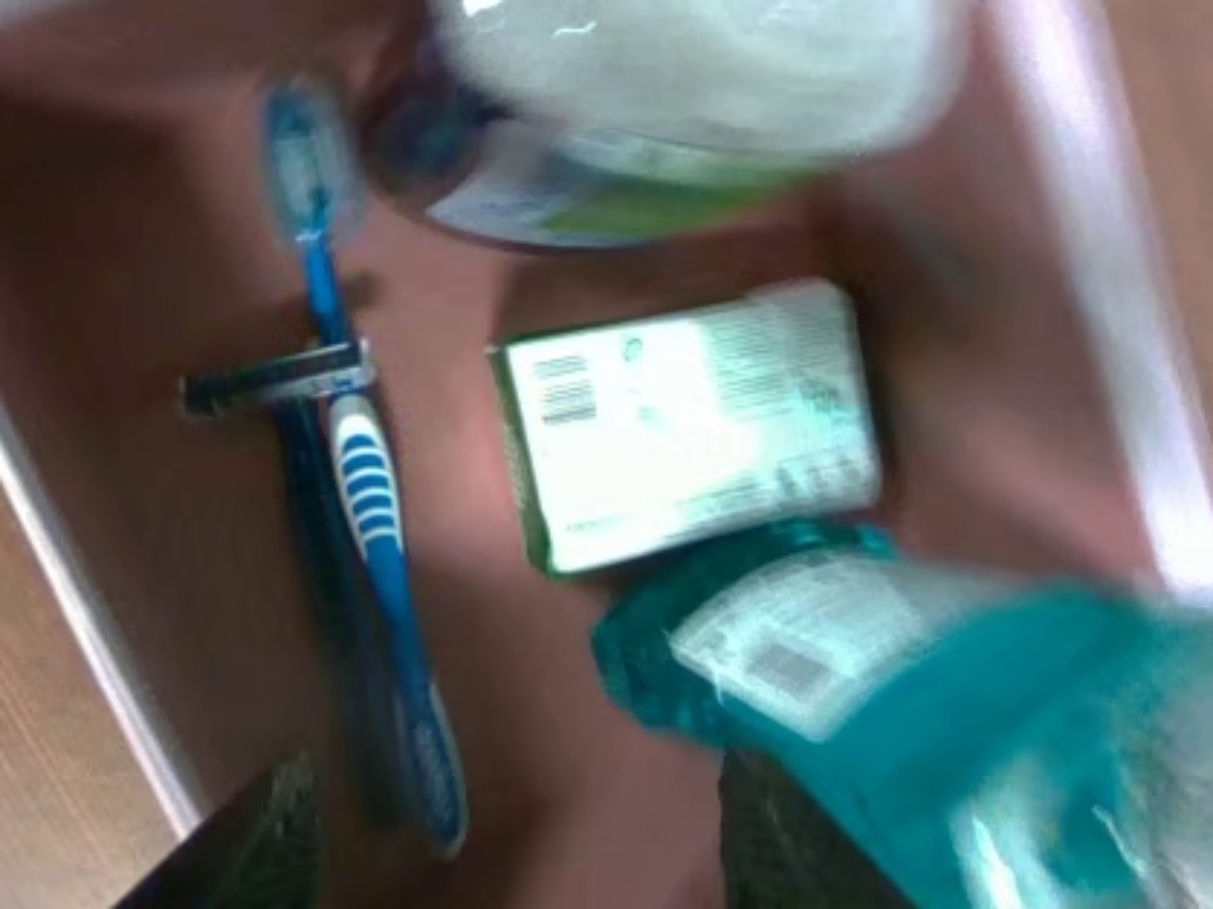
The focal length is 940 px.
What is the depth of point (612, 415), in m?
0.220
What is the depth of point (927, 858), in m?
0.127
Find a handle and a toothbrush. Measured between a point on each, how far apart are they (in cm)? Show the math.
Handle: at (360, 444), depth ≈ 22.2 cm
Toothbrush: at (308, 154), depth ≈ 21.8 cm
Offset across the image ≈ 6.8 cm
Depth offset = 22.2 − 21.8 = 0.4 cm
Straight-line distance = √(offset across the image² + depth offset²) = √(6.8² + 0.4²) = 6.8 cm
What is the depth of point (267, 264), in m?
0.219
